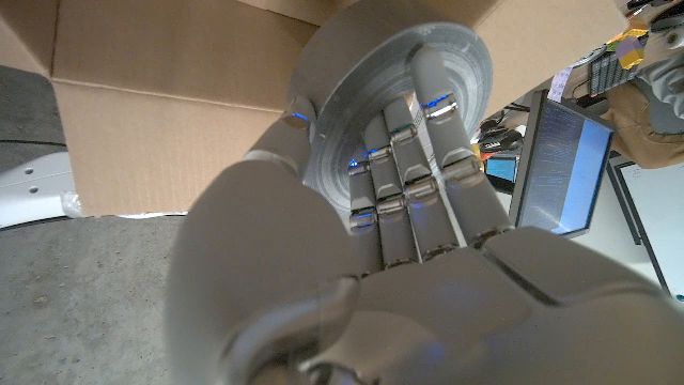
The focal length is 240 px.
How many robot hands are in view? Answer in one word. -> One
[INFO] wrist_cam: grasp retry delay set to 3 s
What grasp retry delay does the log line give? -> 3 s
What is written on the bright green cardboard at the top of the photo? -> The cardboard is brown, not green, and no writing is visible on it.
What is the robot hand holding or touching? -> A round grey ring-shaped object
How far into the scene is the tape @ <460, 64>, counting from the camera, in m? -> Somewhere near 0.129 m.
